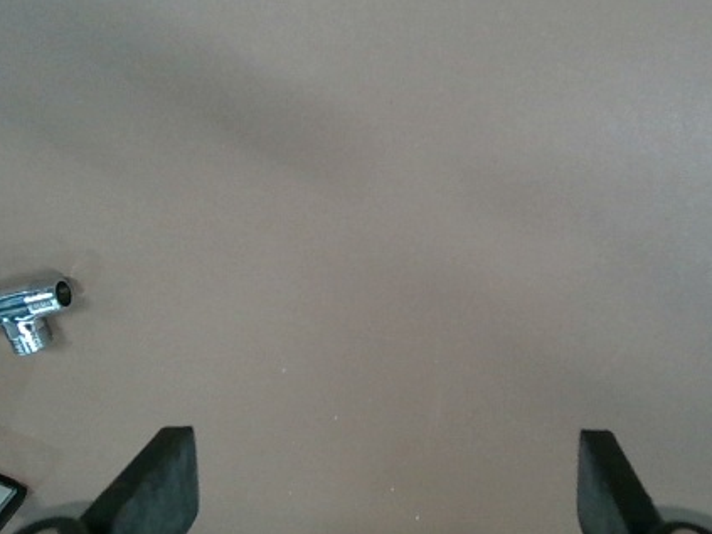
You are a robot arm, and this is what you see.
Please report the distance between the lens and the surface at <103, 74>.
Maybe 0.344 m.
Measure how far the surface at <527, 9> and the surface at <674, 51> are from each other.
Estimated: 0.078 m.
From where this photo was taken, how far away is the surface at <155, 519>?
Around 0.139 m.
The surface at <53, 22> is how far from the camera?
About 0.338 m.
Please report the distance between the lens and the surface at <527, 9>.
0.309 m or so.
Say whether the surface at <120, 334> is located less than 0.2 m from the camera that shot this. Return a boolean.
false
